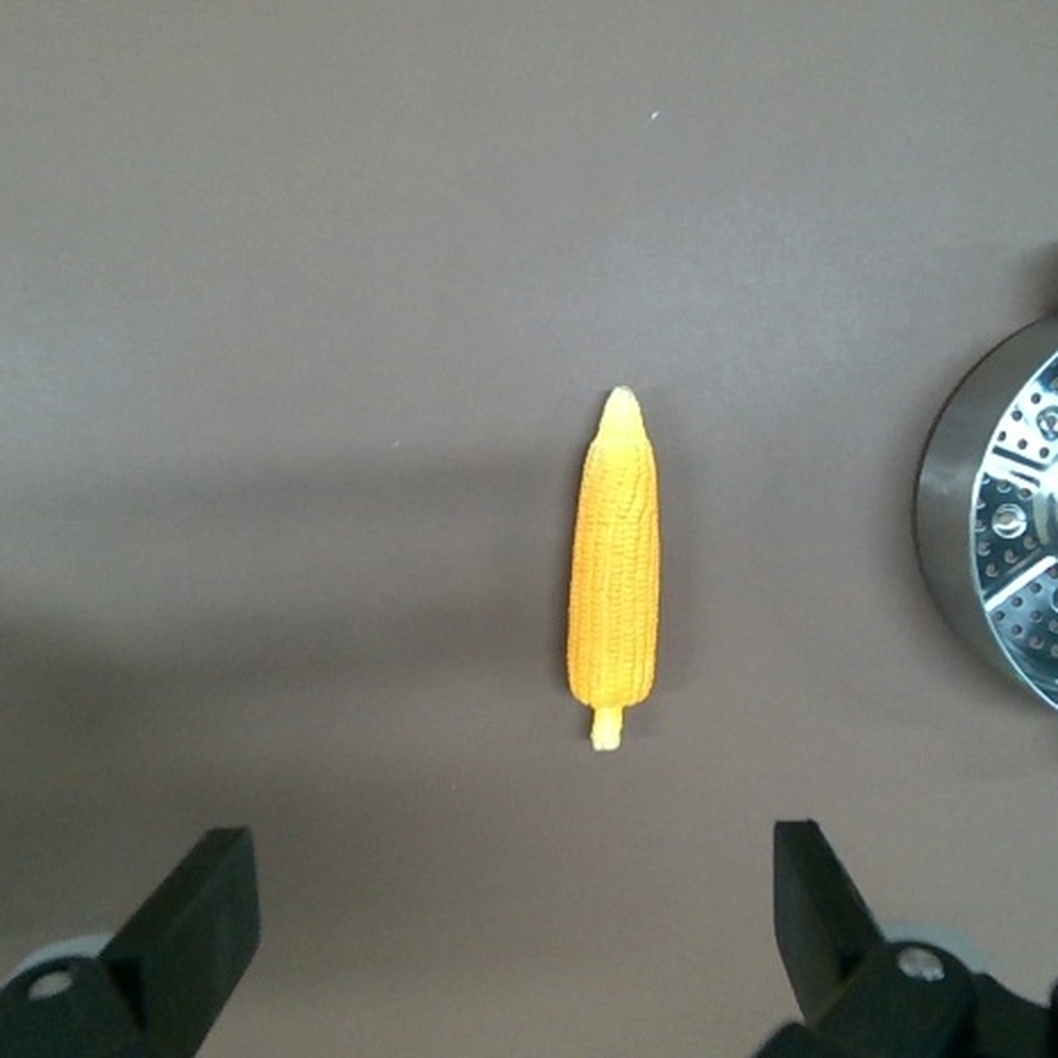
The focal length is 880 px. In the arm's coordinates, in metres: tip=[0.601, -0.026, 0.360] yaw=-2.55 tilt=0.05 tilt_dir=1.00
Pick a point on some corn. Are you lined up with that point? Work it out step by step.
Corn: at (618, 523)
Where the gripper would land: (578, 543)
Gap right in the image: about 0.023 m
Gap up in the image: about 0.012 m
Image right, in the arm's axes = (cos(yaw), sin(yaw)) = (cos(-2.55), sin(-2.55)) = (-0.830, -0.558)
Image up, in the arm's axes = (-sin(yaw), cos(yaw)) = (0.558, -0.830)
Move = gap right * image right + gap up * image up = 0.023 * (-0.830, -0.558) + 0.012 * (0.558, -0.830) = (-0.012, -0.023) m
New position = tip + move = (0.601, -0.026) + (-0.012, -0.023) = (0.589, -0.049) m
Length of the move = sqrt((-0.012)^2 + (-0.023)^2) = 0.026 m
Lined up (within 0.02 m)? 0.026 >= 0.02, so no
